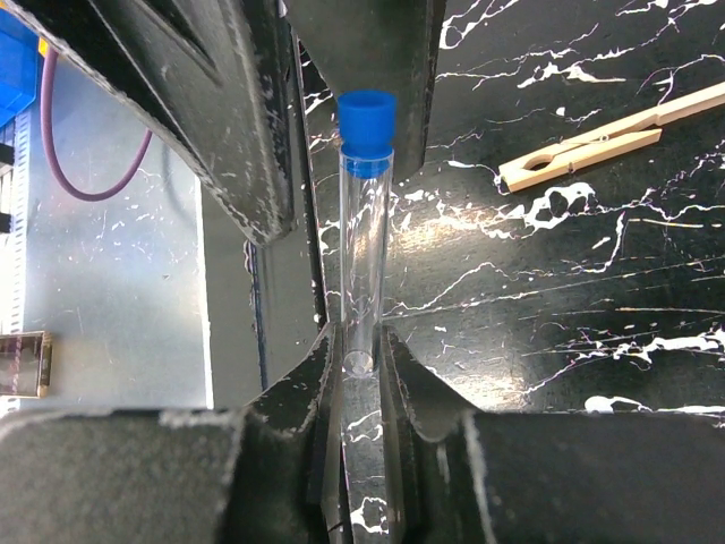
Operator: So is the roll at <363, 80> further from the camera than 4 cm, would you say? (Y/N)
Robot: No roll in view.
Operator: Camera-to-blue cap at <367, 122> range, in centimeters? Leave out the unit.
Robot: 9.3
